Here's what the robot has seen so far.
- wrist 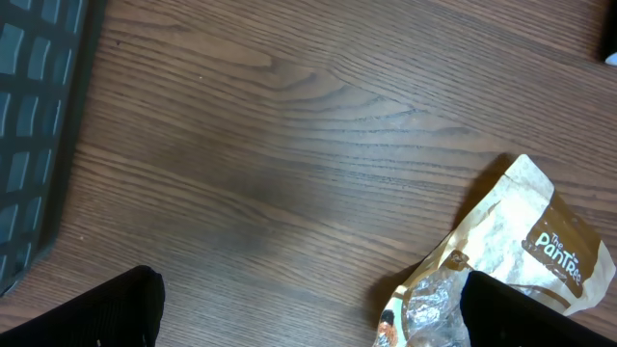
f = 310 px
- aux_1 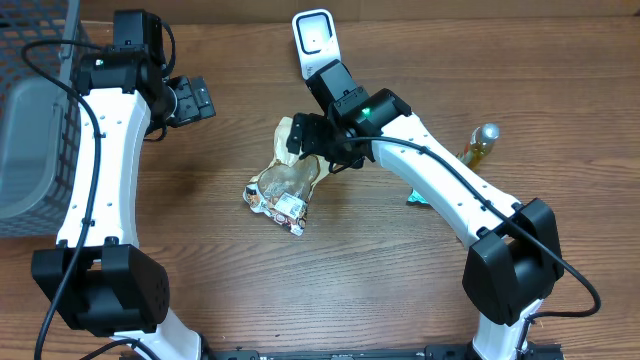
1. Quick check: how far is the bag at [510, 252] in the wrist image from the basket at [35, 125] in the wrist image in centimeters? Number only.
36.7
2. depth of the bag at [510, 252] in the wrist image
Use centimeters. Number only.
26.4
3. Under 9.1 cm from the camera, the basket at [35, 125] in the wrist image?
No
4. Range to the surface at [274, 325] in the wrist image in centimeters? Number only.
29.8
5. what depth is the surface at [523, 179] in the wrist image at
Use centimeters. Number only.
26.3
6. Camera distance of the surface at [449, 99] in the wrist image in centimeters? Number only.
27.9
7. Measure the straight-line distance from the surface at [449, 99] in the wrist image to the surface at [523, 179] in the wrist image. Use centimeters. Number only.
9.2
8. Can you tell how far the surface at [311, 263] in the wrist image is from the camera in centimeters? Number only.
29.2
